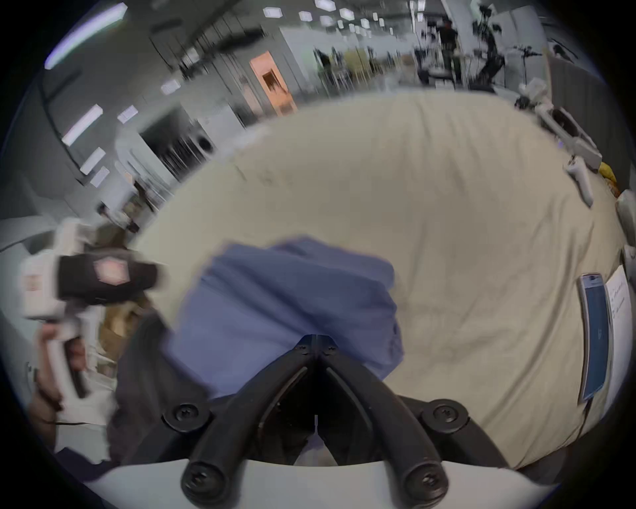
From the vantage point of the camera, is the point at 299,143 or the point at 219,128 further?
the point at 219,128

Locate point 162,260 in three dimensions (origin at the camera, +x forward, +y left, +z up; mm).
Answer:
(386, 411, -15)

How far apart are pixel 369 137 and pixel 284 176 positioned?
20.0 cm

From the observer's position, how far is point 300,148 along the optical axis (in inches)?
16.65

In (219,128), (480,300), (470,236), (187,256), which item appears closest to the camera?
(480,300)

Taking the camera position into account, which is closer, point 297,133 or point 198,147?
point 297,133

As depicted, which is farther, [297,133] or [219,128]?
[219,128]

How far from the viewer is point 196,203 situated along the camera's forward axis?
50.7 cm

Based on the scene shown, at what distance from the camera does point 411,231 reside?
18.3 cm

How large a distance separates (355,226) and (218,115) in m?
2.876

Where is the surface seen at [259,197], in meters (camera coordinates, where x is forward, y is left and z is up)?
(0.339, 0.113, 0.110)

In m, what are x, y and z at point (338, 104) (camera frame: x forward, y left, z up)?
(0.638, -0.085, 0.643)

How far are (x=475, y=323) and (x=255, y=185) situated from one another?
0.435 metres

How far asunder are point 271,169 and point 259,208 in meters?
0.150

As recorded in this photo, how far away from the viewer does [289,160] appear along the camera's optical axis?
40.0 centimetres

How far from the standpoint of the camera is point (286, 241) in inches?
9.12

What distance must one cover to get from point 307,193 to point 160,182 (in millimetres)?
7200

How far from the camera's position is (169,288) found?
0.974ft

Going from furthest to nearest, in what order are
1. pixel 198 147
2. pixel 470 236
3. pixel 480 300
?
pixel 198 147 > pixel 470 236 > pixel 480 300

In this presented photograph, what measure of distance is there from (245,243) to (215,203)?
0.248 m

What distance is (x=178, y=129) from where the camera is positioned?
4.772 metres

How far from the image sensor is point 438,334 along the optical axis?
0.123 metres

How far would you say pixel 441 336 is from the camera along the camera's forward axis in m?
0.121
